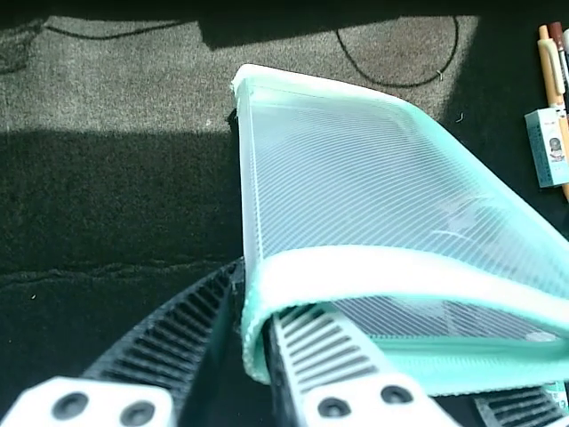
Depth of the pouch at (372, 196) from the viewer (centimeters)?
17.2
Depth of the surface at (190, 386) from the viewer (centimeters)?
8.3
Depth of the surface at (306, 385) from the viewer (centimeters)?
7.8
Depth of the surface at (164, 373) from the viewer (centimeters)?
8.5
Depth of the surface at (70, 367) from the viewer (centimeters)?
28.3
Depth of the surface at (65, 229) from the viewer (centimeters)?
28.4
